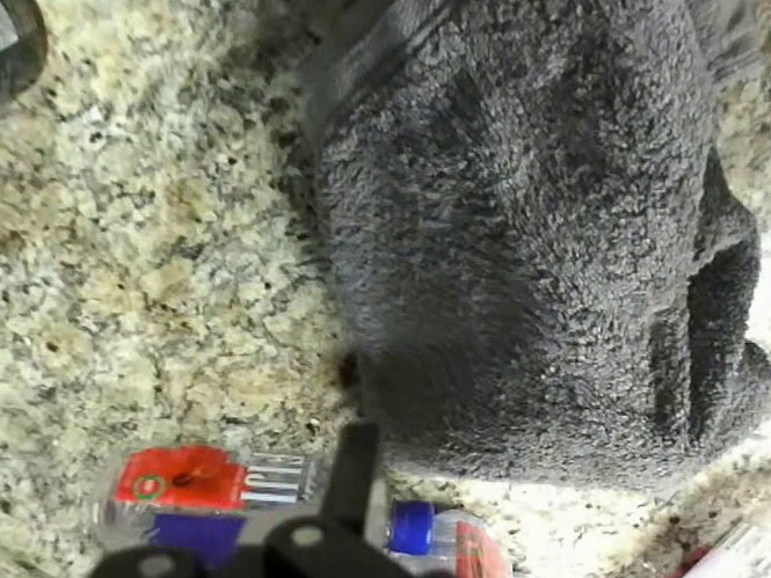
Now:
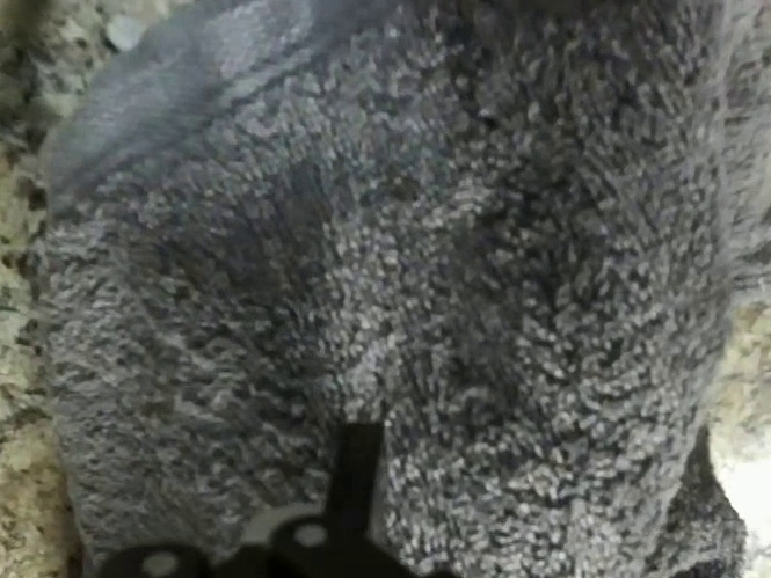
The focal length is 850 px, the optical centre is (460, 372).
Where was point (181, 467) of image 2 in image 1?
[426, 262]
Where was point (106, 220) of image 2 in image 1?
[358, 134]
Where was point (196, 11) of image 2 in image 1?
[372, 2]
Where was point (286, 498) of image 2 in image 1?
[496, 254]
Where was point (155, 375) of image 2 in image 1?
[402, 214]
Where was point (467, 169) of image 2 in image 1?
[550, 51]
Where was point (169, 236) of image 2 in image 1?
[398, 133]
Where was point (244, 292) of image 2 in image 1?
[447, 150]
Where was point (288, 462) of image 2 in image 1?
[493, 233]
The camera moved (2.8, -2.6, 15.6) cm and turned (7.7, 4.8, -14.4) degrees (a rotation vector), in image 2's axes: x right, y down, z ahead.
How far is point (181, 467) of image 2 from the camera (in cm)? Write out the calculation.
Same point in image 1: (426, 262)
Lens distortion: small
Corrected for the turn = (426, 262) rotated by (-7.7, -4.8, 14.4) degrees = (370, 362)
Shift in x = 370 - 181 = 189 px
Pixels from centre = 370 - 460 = -90 px
Depth = (focal length * move right - pixels from centre * move ahead) / shift = (850 * 2.8 - (-90) * 15.6) / 189 = (2380 - (-1404)) / 189 = 3784 / 189 = 20.0 cm
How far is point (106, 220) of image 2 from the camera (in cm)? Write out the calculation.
Same point in image 1: (358, 134)
Lens distortion: small
Corrected for the turn = (358, 134) rotated by (-7.7, -4.8, 14.4) degrees = (337, 224)
Shift in x = 337 - 106 = 231 px
Pixels from centre = 337 - 460 = -123 px
Depth = (focal length * move right - pixels from centre * move ahead) / shift = (850 * 2.8 - (-123) * 15.6) / 231 = (2380 - (-1918.8)) / 231 = 4298.8 / 231 = 18.6 cm
